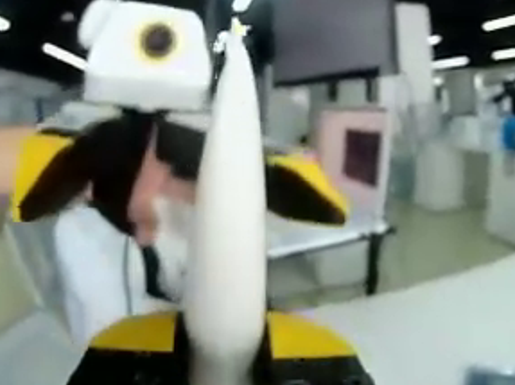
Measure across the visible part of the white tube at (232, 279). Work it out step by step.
Real size: about 2.2 cm
Endpoints: (185, 279), (264, 280)
Apparent size = sqrt((264 - 185)^2 + (280 - 279)^2) = 79 px
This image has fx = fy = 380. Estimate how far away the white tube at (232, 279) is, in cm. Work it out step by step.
Distance = focal length * real size / apparent size = 380 * 2.2 / 79 = 10.6 cm
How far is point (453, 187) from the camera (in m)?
3.32
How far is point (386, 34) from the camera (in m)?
0.57
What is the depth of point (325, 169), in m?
0.96
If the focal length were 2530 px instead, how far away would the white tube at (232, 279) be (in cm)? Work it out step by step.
Distance = focal length * real size / apparent size = 2530 * 2.2 / 79 = 70.5 cm
